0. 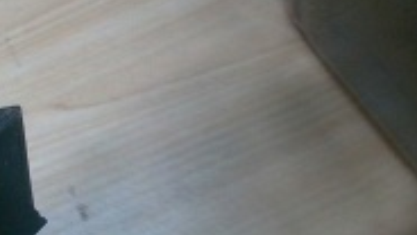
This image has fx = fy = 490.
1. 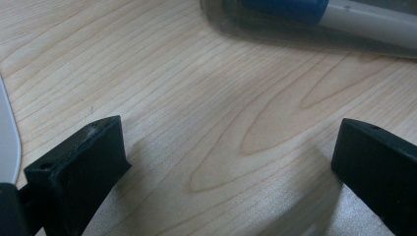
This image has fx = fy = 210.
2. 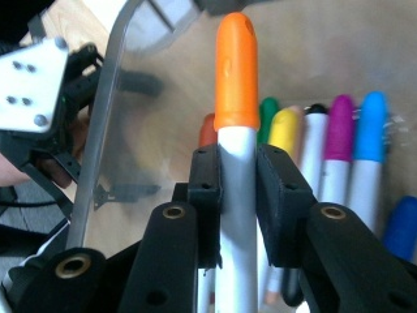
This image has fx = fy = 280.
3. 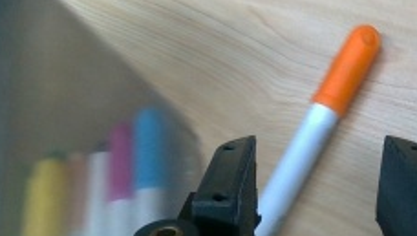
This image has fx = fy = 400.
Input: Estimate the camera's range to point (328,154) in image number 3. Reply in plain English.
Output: Estimated at 183 millimetres.
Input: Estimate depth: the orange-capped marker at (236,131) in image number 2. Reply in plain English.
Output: It's about 102 millimetres away.
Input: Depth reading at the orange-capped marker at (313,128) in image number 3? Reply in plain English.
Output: Roughly 178 millimetres from the viewpoint.
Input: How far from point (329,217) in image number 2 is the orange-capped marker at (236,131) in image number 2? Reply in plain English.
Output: Around 45 millimetres.
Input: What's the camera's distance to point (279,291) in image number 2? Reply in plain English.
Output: It's about 180 millimetres away.
